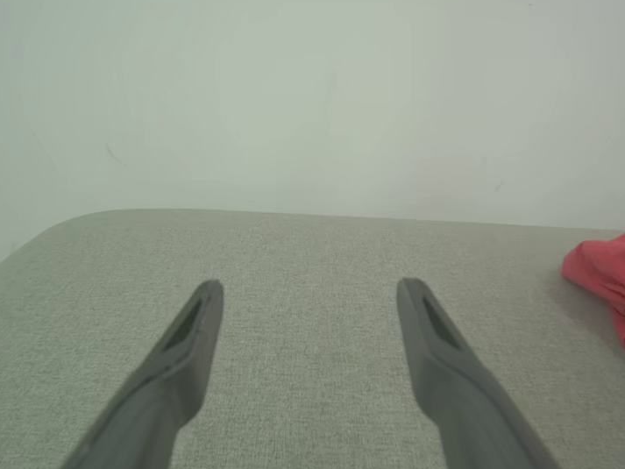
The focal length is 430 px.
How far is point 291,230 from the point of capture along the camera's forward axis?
0.446 m

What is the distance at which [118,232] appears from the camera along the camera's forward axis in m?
0.440

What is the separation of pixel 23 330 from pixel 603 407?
387 mm

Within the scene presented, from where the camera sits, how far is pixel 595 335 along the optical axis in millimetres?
298

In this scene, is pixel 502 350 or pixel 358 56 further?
pixel 358 56

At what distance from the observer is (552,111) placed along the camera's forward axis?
0.615 metres

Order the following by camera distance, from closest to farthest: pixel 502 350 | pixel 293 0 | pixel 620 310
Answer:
pixel 502 350, pixel 620 310, pixel 293 0

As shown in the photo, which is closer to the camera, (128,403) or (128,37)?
(128,403)

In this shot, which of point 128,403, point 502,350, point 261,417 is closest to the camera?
point 128,403

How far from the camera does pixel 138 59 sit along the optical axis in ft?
1.928

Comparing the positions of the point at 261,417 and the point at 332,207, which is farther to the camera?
the point at 332,207

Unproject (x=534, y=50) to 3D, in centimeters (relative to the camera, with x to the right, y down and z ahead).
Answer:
(29.5, -24.4, 58.6)

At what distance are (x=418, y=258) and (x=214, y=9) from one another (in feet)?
1.376

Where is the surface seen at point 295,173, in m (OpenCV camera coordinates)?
(-0.023, -0.091, 0.645)

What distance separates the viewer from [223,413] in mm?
229

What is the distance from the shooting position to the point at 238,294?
12.84 inches

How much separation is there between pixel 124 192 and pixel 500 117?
1.848 ft

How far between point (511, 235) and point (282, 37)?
38.1cm

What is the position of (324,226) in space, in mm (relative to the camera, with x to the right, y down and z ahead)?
(14, -8, 458)

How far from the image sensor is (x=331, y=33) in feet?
1.899

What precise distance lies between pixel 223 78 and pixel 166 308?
39.0 cm

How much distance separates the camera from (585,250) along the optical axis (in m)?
0.316

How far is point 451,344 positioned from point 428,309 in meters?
0.012
